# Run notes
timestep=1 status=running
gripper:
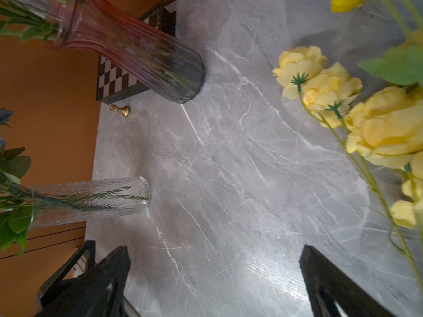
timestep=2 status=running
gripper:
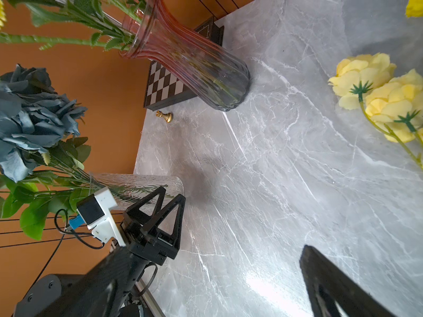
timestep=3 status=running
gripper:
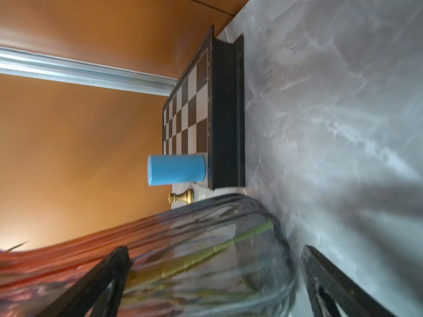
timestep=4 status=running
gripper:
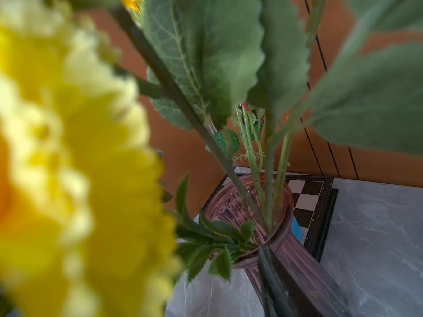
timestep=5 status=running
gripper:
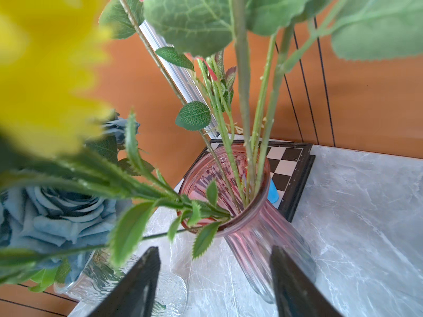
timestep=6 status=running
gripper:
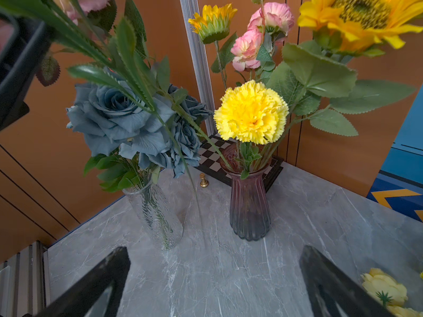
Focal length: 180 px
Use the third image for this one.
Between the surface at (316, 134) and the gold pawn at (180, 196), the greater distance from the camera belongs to the gold pawn at (180, 196).
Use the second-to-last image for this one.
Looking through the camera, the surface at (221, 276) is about 33.0 centimetres away.
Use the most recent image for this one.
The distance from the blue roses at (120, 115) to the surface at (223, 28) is 25.1 centimetres.
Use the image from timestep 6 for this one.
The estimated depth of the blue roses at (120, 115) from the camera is 17.2 centimetres.
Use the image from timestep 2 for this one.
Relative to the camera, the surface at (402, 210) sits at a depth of 18.6 centimetres.
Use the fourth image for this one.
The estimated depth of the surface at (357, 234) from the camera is 29.4 centimetres.
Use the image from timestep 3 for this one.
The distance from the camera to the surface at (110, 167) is 52.2 centimetres.
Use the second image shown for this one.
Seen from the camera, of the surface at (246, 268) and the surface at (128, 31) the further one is the surface at (246, 268).
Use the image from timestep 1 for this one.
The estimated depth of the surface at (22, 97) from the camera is 51.5 centimetres.
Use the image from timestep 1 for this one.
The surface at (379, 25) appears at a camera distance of 19.3 centimetres.
